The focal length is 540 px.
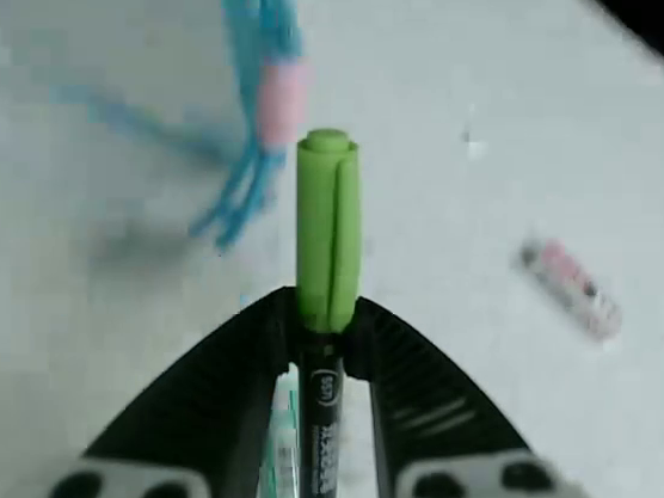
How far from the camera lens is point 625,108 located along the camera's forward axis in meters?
0.363

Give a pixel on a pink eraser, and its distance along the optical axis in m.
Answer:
(569, 289), 0.308 m

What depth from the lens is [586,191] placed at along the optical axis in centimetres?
33.4

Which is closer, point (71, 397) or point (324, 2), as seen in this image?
point (71, 397)

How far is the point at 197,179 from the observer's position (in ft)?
0.921

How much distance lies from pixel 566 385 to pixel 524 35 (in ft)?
0.753

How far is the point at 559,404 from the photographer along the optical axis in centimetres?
28.4

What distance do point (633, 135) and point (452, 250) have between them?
6.56 inches

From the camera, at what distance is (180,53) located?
299 mm

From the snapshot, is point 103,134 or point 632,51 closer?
point 103,134

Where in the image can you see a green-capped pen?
[326, 226]

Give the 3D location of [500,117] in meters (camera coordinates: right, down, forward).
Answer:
(0.106, -0.083, 0.335)

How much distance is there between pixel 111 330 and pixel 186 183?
0.264ft

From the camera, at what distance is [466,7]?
35.5 cm

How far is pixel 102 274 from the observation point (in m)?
0.256

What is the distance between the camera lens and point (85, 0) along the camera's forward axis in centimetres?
29.9

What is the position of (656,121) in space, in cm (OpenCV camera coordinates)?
(22.4, -8.8, 36.7)

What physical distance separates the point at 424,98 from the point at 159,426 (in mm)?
276
